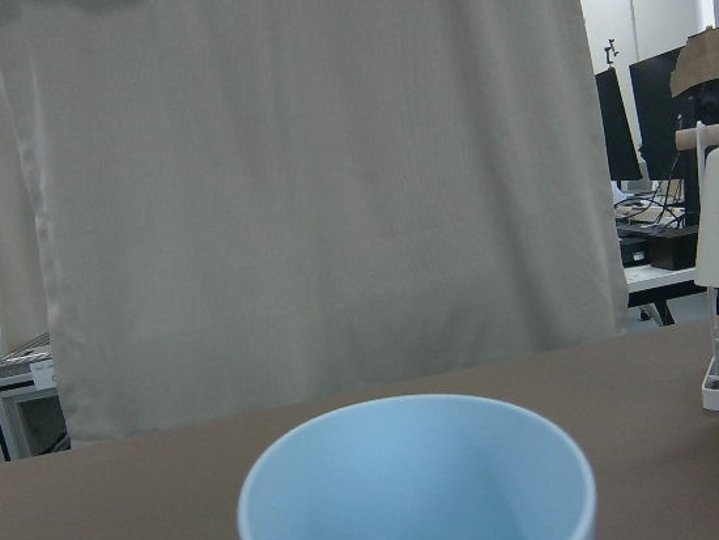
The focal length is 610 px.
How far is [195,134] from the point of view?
3.492 feet

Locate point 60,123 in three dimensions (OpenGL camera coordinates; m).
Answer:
(-0.505, 0.248, -1.045)

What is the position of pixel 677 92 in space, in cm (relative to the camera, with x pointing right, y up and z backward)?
(76.1, 42.5, -143.2)

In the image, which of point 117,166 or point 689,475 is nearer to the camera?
point 689,475

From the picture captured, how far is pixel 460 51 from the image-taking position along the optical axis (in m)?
1.090

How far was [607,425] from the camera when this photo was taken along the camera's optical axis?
386 millimetres

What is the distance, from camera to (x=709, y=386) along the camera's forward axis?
394 mm

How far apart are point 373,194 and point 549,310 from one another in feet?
1.269

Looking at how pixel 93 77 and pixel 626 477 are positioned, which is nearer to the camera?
pixel 626 477

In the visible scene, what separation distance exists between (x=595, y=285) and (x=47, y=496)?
94.0 centimetres

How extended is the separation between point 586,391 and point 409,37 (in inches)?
32.23

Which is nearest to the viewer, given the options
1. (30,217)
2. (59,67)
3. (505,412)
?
(505,412)

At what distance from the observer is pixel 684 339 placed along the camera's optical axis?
51.2cm

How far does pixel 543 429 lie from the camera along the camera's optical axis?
0.509ft

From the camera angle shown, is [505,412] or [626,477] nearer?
[505,412]

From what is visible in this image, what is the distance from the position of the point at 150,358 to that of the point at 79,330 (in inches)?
5.18

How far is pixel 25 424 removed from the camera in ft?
3.710

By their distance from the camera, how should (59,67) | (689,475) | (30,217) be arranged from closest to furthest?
1. (689,475)
2. (59,67)
3. (30,217)

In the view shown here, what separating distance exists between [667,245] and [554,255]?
34.3 cm

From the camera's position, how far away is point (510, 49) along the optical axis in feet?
3.514

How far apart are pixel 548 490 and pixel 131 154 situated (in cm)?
104.2

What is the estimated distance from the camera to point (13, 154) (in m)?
1.234

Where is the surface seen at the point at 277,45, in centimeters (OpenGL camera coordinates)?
(-14.2, 39.3, -106.9)
